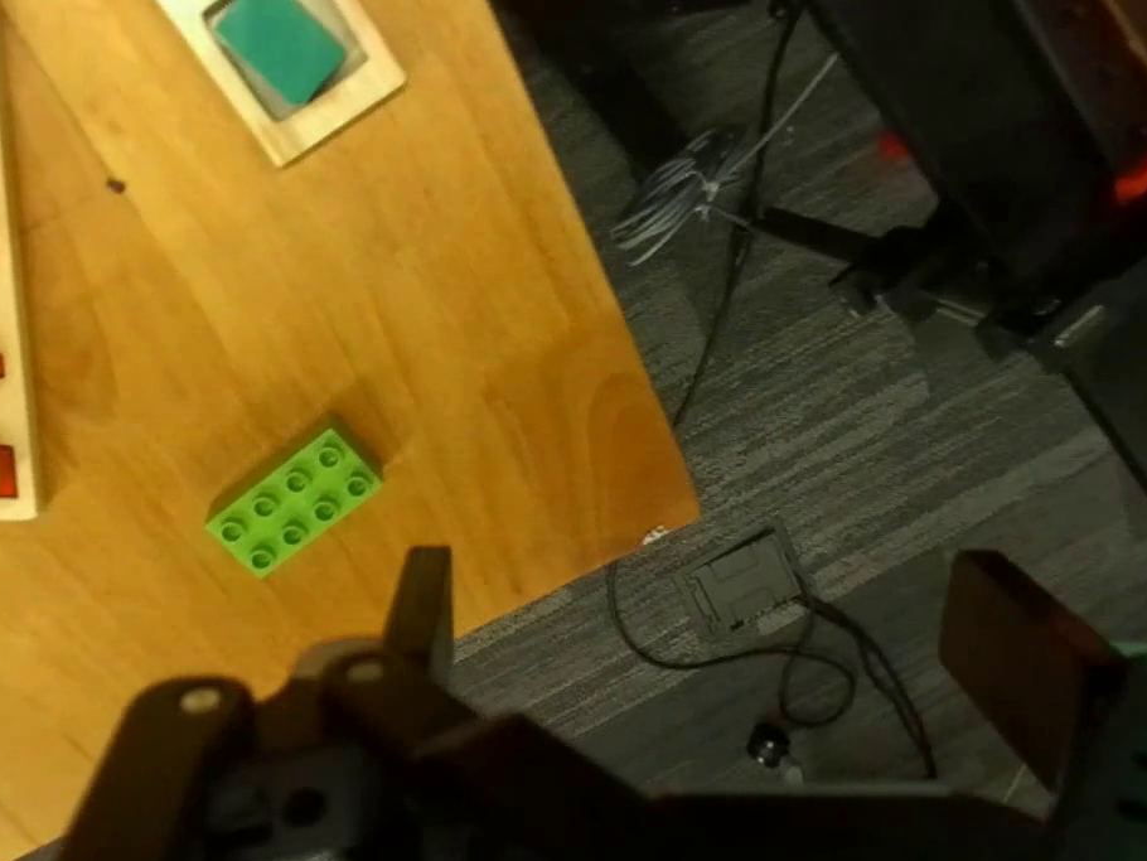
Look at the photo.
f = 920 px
**Question:** If the photo were flipped upside down, which of the green toy brick at pixel (294,503) or the wooden block at pixel (5,300) would end up nearer the top edge?
**Answer:** The green toy brick.

**Question:** Supposing the image were spun a quarter turn four times, would the wooden block at pixel (5,300) lie to the right or left of the green toy brick at pixel (294,503)?
**Answer:** Left.

**Question:** If the arm picks up the green toy brick at pixel (294,503) and sets it down on the wooden block at pixel (5,300), is its sideways motion in the image leftward?
**Answer:** Yes.

